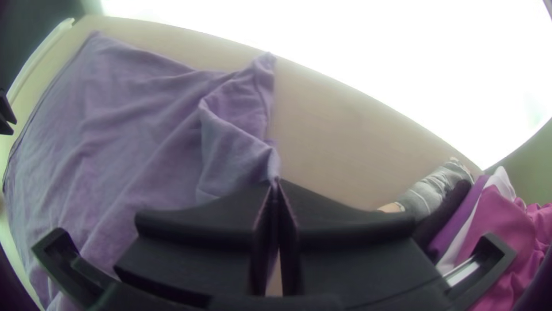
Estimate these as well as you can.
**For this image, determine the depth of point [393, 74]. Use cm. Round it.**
Depth: 38 cm.

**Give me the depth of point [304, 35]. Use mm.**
Point [304, 35] sits about 328 mm away.

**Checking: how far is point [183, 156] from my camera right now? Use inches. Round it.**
I'd estimate 6 in.

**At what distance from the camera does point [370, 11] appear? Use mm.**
Close to 315 mm.

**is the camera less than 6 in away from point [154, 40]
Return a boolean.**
False

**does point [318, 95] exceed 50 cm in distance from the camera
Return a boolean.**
False

